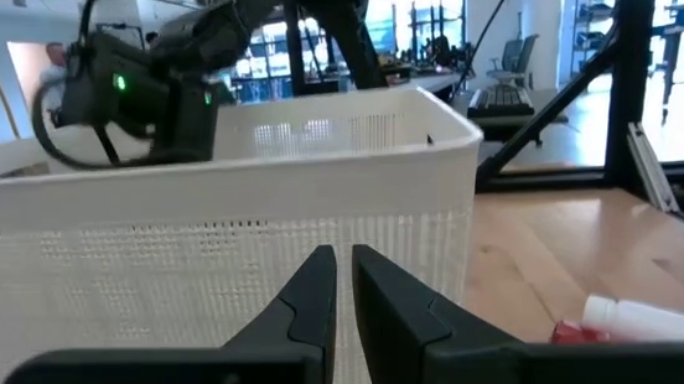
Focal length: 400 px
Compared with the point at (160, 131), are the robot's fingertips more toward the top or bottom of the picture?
The robot's fingertips are closer to the bottom edge than the point at (160, 131).
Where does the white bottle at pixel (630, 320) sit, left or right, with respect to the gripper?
The white bottle at pixel (630, 320)? right.
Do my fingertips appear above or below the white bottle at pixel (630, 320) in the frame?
In the frame, the fingertips are above the white bottle at pixel (630, 320).
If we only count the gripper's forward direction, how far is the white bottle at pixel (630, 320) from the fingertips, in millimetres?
159 mm ahead.
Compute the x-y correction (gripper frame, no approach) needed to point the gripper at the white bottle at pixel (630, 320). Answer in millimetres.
Move 245 mm to the right and 147 mm down.
